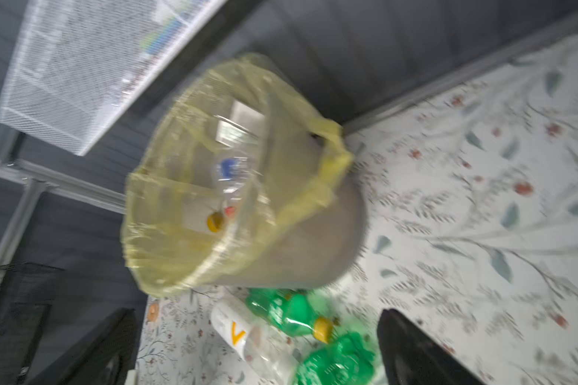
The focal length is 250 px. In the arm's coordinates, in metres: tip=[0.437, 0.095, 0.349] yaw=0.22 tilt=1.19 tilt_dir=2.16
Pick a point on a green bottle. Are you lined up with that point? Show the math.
Green bottle: pixel (281, 306)
Spot straight below the gripper: (436, 344)
Offset right in the image ≈ -0.186 m
Offset up in the image ≈ 0.051 m
Image right, in the arm's axes = (cos(yaw), sin(yaw)) = (cos(0.22), sin(0.22)) = (0.976, 0.218)
Image up, in the arm's axes = (-sin(yaw), cos(yaw)) = (-0.218, 0.976)
Move = offset right · image right + offset up · image up = -0.186 · (0.976, 0.218) + 0.051 · (-0.218, 0.976) = (-0.193, 0.009) m
New position = tip + move = (0.437, 0.095) + (-0.193, 0.009) = (0.244, 0.104) m
Length of the move = √((-0.193)² + 0.009²) = 0.193 m
Lined up (within 0.02 m)? 0.193 ≥ 0.02, so no
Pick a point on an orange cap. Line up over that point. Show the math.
Orange cap: pixel (323, 325)
Spot straight below the gripper: (436, 344)
Offset right in the image ≈ -0.127 m
Offset up in the image ≈ 0.024 m
Image right, in the arm's axes = (cos(yaw), sin(yaw)) = (cos(0.22), sin(0.22)) = (0.976, 0.218)
Image up, in the arm's axes = (-sin(yaw), cos(yaw)) = (-0.218, 0.976)
Move = offset right · image right + offset up · image up = -0.127 · (0.976, 0.218) + 0.024 · (-0.218, 0.976) = (-0.129, -0.004) m
New position = tip + move = (0.437, 0.095) + (-0.129, -0.004) = (0.308, 0.091) m
Length of the move = √((-0.129)² + (-0.004)²) = 0.129 m
Lined up to begin with (within 0.02 m)? 0.129 ≥ 0.02, so no
